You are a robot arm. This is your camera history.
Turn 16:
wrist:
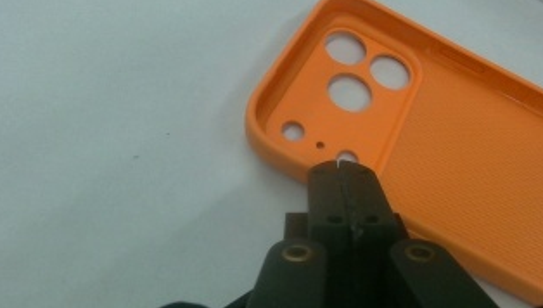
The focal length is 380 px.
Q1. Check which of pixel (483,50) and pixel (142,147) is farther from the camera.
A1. Pixel (483,50)

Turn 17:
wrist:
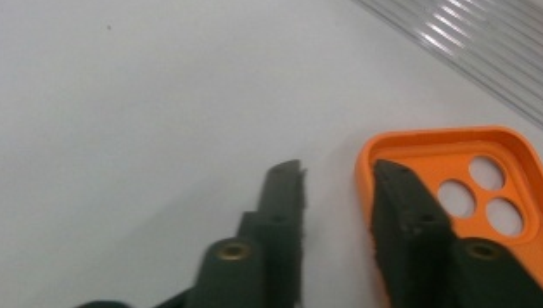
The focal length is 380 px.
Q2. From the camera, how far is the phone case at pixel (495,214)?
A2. Around 144 millimetres

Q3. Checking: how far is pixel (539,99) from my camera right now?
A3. Around 181 millimetres

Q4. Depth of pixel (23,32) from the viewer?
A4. Around 174 millimetres

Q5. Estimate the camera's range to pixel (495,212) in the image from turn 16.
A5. Around 107 millimetres

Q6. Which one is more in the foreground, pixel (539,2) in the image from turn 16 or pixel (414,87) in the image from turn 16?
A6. Pixel (414,87) in the image from turn 16

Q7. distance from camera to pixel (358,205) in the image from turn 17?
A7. Around 142 millimetres

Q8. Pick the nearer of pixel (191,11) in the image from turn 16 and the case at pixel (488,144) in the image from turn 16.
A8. The case at pixel (488,144) in the image from turn 16

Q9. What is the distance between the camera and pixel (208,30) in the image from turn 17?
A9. Around 186 millimetres

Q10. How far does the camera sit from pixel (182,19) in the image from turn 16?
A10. Around 149 millimetres

